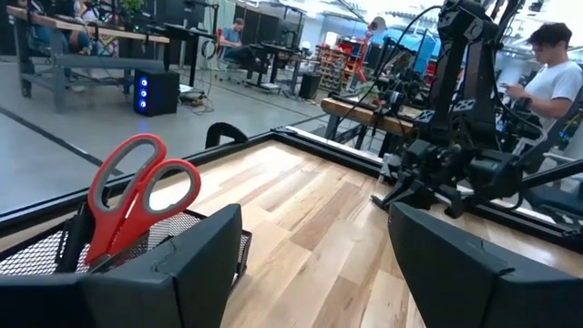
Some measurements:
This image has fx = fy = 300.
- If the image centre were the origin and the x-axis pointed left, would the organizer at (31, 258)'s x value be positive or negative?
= positive
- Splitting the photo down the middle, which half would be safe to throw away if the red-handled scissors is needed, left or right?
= right
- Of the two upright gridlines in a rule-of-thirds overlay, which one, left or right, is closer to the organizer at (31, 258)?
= left
